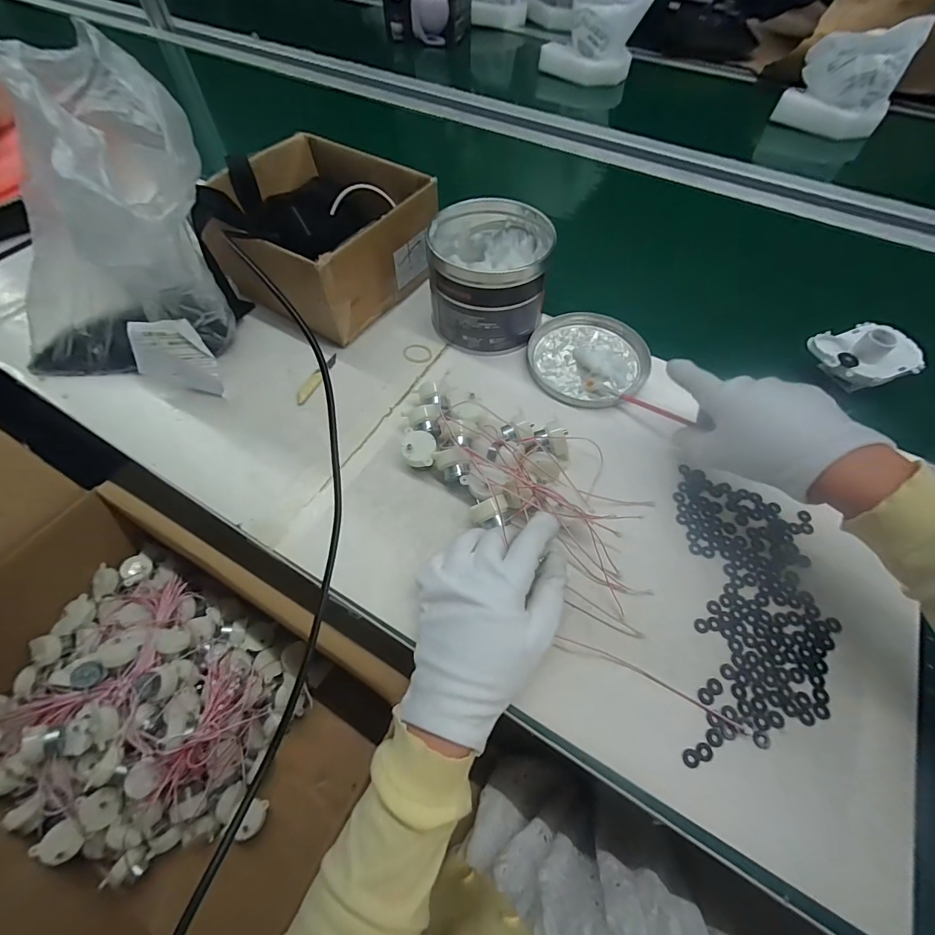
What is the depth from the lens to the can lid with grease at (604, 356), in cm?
47.3
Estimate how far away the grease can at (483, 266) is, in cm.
46.8
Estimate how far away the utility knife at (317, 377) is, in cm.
45.6
